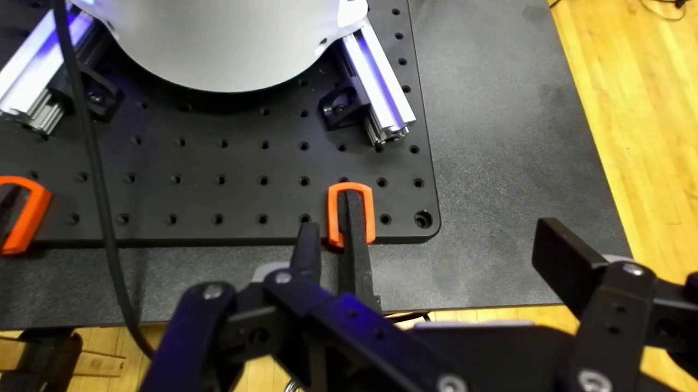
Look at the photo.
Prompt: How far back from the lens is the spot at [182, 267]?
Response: 9.1 in

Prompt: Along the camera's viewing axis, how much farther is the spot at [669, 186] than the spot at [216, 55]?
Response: 43.3 in

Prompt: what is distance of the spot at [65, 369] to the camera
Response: 10.5 in

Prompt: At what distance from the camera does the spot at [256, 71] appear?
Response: 9.4 in

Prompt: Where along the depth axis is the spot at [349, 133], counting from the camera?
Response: 10.7 in

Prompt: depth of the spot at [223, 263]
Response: 9.3 in

